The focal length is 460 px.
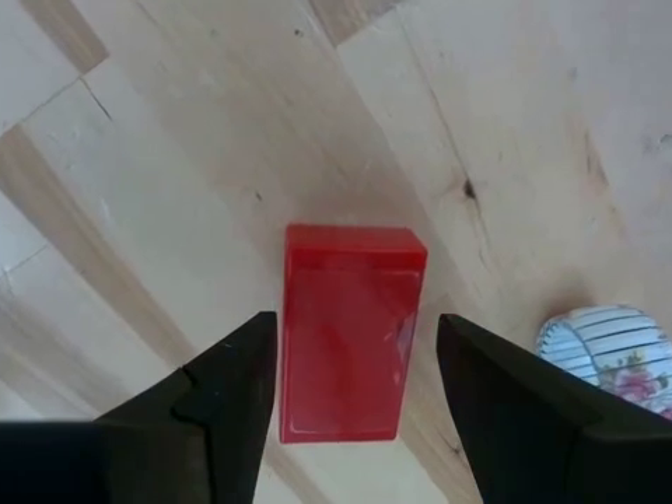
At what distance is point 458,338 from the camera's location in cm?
9.4

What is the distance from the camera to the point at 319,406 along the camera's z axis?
0.409ft

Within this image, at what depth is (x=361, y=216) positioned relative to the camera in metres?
0.123

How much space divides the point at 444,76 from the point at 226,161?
57 mm

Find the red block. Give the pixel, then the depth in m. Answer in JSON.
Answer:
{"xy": [349, 332], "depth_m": 0.117}

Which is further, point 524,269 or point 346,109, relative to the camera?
point 524,269

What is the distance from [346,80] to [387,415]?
89mm

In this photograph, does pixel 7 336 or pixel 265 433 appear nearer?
pixel 265 433

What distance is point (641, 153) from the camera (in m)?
0.125

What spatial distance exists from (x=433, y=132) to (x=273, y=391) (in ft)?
0.241

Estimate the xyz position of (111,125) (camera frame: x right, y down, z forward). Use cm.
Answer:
(-5.4, -3.0, 10.7)

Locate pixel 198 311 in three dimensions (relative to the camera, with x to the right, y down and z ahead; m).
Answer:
(-0.039, 0.017, 0.128)

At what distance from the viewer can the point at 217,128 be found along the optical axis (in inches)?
4.32

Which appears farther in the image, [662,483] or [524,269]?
[524,269]

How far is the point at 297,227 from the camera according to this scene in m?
0.120

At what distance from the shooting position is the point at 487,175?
0.401ft

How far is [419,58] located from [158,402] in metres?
0.093

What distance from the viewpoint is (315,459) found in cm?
15.5
